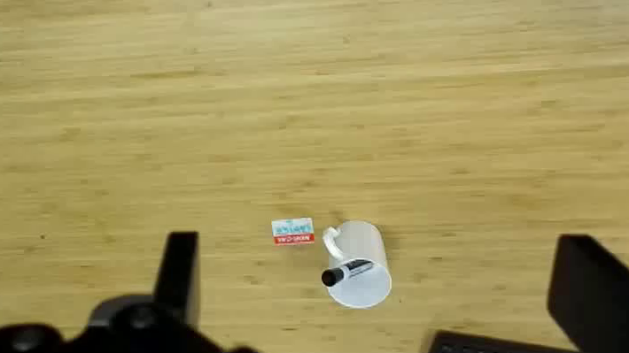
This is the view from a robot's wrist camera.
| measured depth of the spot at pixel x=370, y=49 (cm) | 70 |
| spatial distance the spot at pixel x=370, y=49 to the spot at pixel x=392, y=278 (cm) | 32 |
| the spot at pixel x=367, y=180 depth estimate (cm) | 78 |
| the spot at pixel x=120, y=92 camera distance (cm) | 73 |
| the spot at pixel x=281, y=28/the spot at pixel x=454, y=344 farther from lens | spot at pixel x=454, y=344 |
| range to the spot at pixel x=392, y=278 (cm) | 86 |
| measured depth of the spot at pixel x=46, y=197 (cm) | 81 |
